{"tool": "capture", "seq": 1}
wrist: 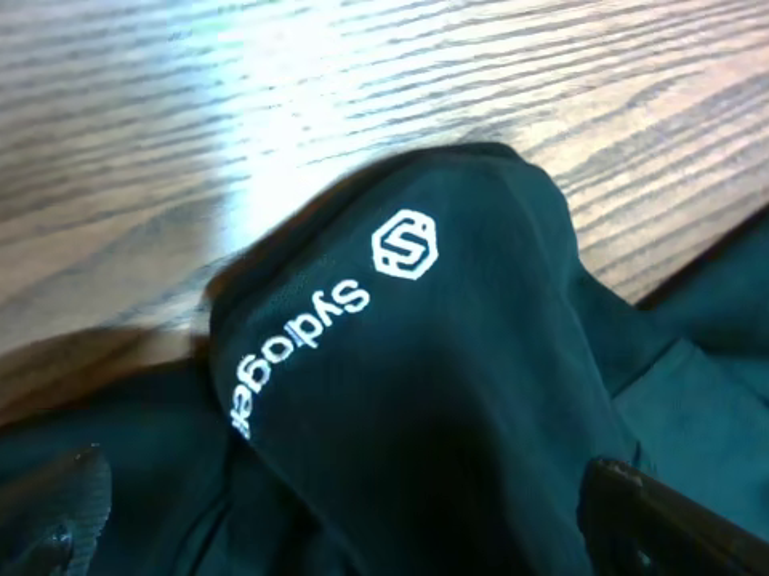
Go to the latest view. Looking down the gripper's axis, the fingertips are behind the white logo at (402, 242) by 6 centimeters.
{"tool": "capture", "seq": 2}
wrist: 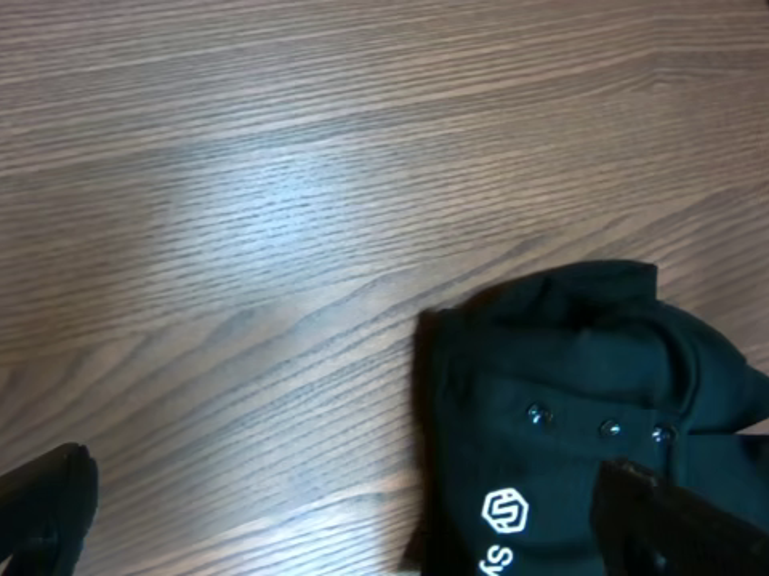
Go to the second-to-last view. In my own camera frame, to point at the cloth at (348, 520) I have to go down.
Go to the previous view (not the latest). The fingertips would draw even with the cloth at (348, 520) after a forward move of 3 centimeters.
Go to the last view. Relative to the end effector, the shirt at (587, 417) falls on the right.
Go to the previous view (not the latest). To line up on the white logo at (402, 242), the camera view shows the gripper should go up.
